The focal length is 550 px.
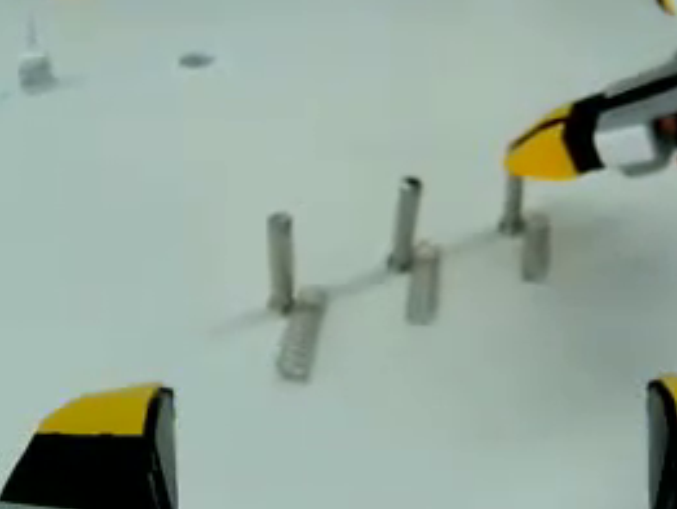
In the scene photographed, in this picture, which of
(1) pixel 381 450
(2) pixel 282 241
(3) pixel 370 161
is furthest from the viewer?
(3) pixel 370 161

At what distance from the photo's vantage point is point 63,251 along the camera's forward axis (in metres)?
0.310

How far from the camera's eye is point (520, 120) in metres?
0.466

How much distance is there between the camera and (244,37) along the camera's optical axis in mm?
593

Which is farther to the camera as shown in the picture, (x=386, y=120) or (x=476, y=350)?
(x=386, y=120)

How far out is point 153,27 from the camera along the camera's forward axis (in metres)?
0.613

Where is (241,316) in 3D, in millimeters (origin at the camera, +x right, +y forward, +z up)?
(-51, 285, -34)

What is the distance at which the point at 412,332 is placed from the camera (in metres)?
0.282

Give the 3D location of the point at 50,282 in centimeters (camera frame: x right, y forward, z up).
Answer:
(-16.8, 29.1, -2.4)

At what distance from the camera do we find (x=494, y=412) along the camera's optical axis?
0.244m

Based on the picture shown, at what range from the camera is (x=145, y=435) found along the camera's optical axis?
94 mm

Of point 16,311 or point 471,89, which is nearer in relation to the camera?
point 16,311

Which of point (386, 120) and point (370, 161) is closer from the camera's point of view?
point (370, 161)

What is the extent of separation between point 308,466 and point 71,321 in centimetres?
14.7

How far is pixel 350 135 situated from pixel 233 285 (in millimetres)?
183

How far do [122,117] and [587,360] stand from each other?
398mm

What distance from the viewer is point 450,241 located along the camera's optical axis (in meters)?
0.337

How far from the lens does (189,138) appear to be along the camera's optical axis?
41.6cm

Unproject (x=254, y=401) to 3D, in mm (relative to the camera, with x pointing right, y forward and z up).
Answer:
(-39, 247, -69)

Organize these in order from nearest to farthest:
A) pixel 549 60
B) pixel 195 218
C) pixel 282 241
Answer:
1. pixel 282 241
2. pixel 195 218
3. pixel 549 60

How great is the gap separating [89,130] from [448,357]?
0.337 meters

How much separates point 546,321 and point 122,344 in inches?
8.76

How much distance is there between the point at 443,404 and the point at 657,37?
773 mm
